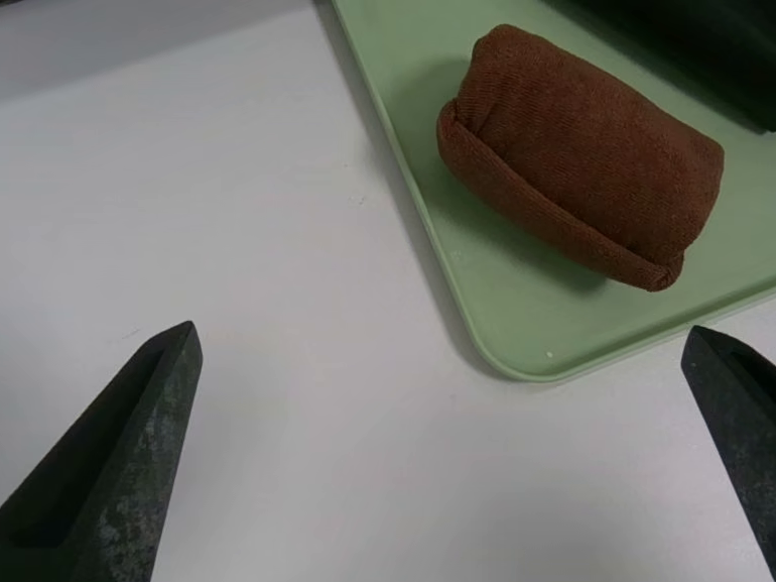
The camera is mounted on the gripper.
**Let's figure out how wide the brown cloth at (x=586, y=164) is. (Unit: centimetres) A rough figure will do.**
7 cm

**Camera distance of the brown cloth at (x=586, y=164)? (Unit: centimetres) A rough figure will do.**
26 cm

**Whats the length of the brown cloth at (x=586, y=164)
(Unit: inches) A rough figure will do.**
4 in

